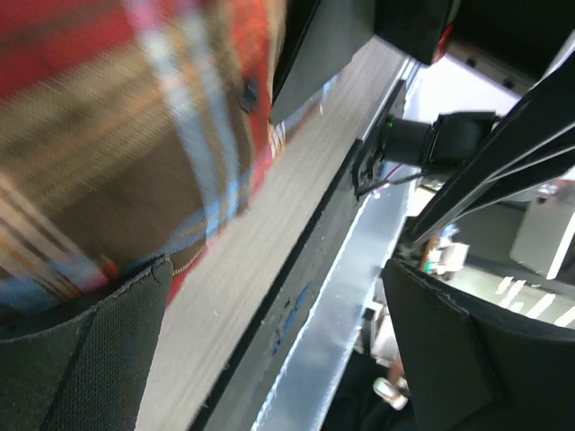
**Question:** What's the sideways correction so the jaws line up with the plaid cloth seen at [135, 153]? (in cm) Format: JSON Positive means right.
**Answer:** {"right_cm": -4.7}

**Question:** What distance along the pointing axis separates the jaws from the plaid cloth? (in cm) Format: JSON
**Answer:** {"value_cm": 0.8}

